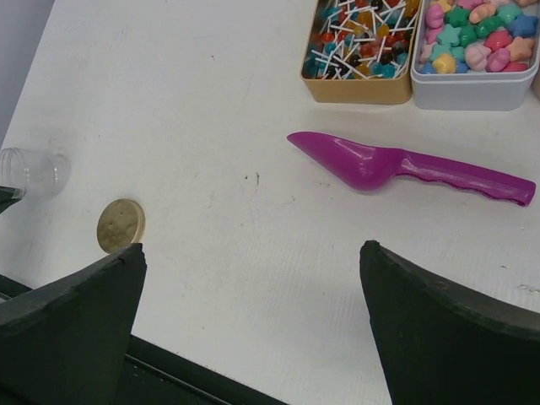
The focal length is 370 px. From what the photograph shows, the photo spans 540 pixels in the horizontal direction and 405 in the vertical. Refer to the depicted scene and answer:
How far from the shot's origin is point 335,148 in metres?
0.359

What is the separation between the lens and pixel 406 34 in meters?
0.405

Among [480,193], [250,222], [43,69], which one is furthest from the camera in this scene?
[43,69]

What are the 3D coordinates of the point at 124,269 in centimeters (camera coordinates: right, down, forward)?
(-5.0, 2.3, 12.3)

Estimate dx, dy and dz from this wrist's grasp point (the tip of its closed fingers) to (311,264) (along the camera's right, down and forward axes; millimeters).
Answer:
(53, 49, 251)

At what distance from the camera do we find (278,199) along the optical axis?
1.432 feet

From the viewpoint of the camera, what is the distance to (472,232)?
346 millimetres

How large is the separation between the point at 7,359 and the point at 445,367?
91 mm

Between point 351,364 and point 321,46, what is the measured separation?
0.355m

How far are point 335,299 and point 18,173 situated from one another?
597 millimetres

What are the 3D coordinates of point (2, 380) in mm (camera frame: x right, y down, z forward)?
(-49, 33, 64)

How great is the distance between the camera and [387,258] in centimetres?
12.1

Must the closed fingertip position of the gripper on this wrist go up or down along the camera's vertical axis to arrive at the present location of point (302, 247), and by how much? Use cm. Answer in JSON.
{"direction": "down", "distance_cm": 3.1}

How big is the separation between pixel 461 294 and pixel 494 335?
0.088ft

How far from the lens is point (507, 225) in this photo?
0.337 meters

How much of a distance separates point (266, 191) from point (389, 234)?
0.151 metres

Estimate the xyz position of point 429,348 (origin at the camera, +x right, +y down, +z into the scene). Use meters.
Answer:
(0.039, 0.036, 0.091)

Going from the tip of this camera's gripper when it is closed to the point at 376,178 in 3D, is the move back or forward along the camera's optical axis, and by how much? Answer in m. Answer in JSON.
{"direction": "forward", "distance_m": 0.206}

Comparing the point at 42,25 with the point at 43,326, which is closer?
the point at 43,326

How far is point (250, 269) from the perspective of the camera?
42.8 centimetres

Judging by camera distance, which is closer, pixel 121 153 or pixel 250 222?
pixel 250 222

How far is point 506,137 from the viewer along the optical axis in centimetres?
35.5

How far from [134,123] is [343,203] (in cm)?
36.4

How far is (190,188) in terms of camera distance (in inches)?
19.45

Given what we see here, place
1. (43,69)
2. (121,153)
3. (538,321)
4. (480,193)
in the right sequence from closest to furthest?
(538,321) < (480,193) < (121,153) < (43,69)

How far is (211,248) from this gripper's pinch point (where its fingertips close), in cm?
31.7

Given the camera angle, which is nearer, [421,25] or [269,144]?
[421,25]
